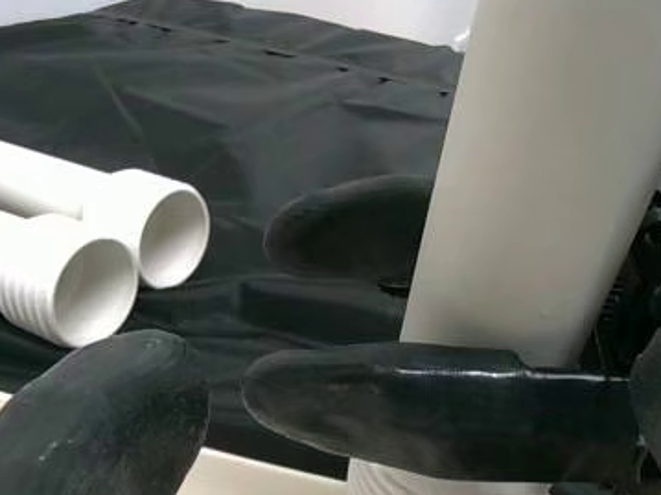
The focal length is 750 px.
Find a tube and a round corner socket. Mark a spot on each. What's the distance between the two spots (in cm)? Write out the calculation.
Tube: pixel (153, 214), depth ≈ 29.7 cm
Round corner socket: pixel (63, 282), depth ≈ 26.2 cm
Offset across the image ≈ 3.6 cm
Depth offset = 29.7 - 26.2 = 3.5 cm
Total distance = √(offset across the image² + depth offset²) = √(3.6² + 3.5²) = 5.0 cm
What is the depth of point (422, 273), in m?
0.136
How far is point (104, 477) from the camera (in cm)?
6.8
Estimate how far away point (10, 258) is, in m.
0.261
